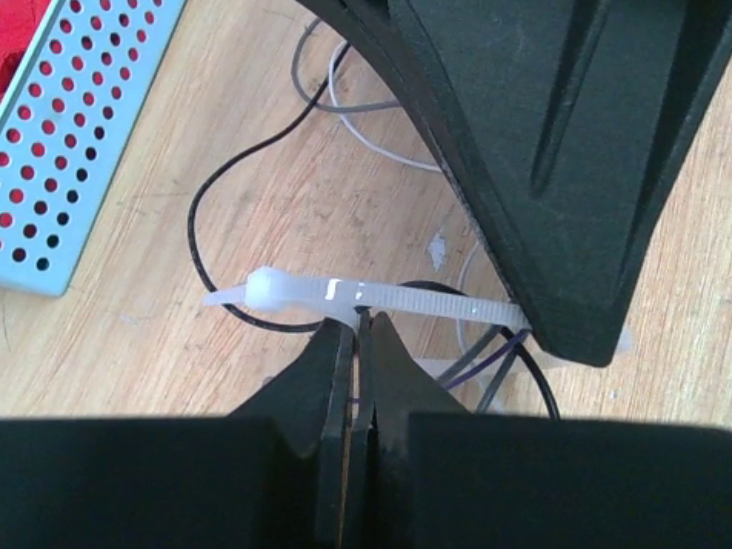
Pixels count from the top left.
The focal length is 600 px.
The spot at (203,383): less than 170 mm from camera? Return a boolean.
False
Can you see whether the spot at (643,419) or the spot at (611,122) is farther from the camera?
The spot at (643,419)
Give me the range from the camera to the spot at (183,325). (Unit: mm)
Approximately 308 mm
Not the pixel distance, the real one: how far is the spot at (643,419) from the spot at (208,272)? (Unit: mm)
Approximately 213 mm
More than 430 mm between the camera and the spot at (577,405)? Return a boolean.
False
How far is the spot at (535,65) from me, looking through this camera? (Unit: mm)
Approximately 113 mm
Checking: how far is the spot at (208,272) from my camera right now? (Unit: mm)
Approximately 313 mm
